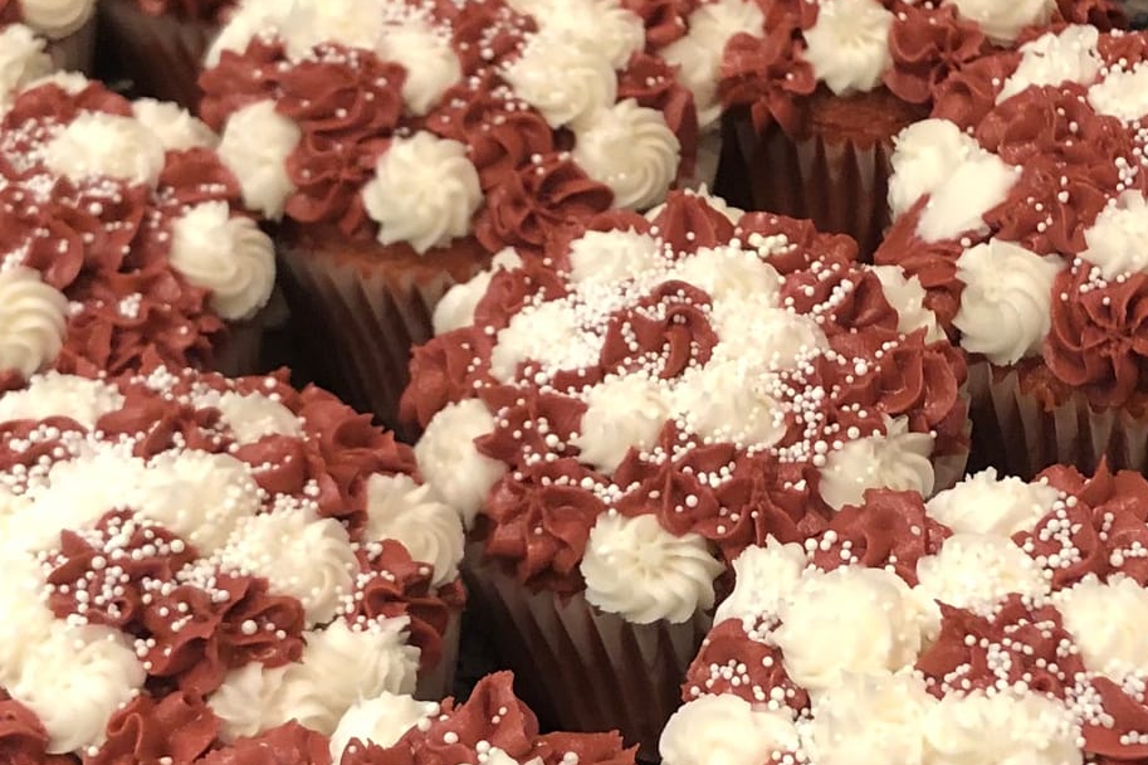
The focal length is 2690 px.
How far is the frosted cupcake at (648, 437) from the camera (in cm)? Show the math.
Edges: (503, 664), (917, 284)
True span ~ 8.1 cm
Apparent span = sqrt((917 - 503)**2 + (664 - 284)**2) = 562 px
Distance = focal length * true span / apparent span = 2690 * 8.1 / 562 = 38.8 cm
